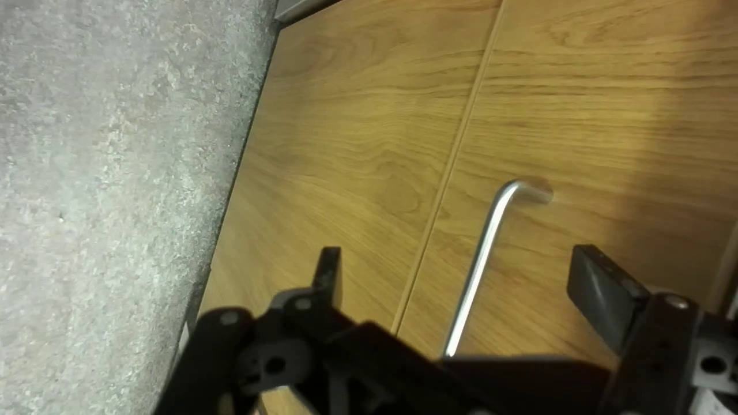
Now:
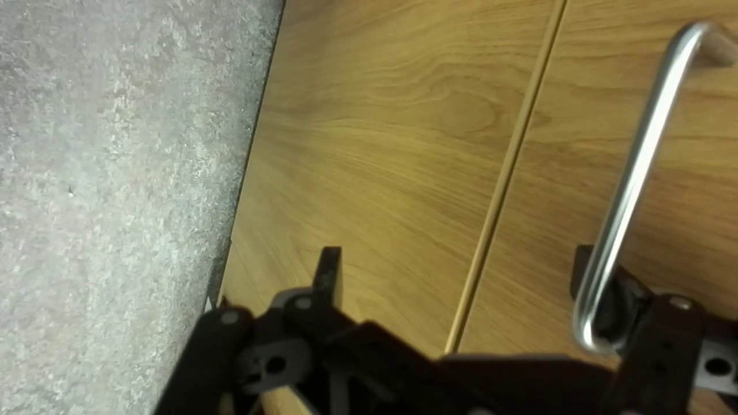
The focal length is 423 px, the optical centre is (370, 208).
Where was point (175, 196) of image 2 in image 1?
[160, 224]
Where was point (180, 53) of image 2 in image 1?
[173, 93]
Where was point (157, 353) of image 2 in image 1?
[132, 372]
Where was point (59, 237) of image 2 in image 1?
[47, 259]
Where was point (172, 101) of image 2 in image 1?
[162, 137]
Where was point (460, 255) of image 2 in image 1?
[388, 310]
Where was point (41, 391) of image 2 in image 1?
[17, 407]
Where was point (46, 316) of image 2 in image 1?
[28, 335]
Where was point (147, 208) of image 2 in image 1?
[133, 234]
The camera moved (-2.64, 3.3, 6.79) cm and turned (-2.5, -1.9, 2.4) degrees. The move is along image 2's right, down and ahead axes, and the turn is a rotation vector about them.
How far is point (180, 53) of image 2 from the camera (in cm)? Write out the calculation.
In image 1: (173, 93)
Lens distortion: small
Without the rotation = (173, 93) rotated by (2.5, 1.9, -2.4) degrees = (183, 83)
Parallax in y = 83 − 53 = 30 px
Pixels from centre = 83 − 208 = -125 px
Depth = (focal length × move down − pixels from centre × move ahead) ÷ parallax = (423 × 3.3 − (-125) × 6.79) ÷ 30 = (1395.9 − (-848.75)) ÷ 30 = 2244.65 ÷ 30 = 74.8 cm
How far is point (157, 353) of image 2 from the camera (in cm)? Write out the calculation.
In image 1: (132, 372)
Lens distortion: small
Without the rotation = (132, 372) rotated by (2.5, 1.9, -2.4) degrees = (160, 358)
Parallax in y = 358 − 353 = 5 px, too small to triangulate
Depth by eye ≈ 86.1 cm
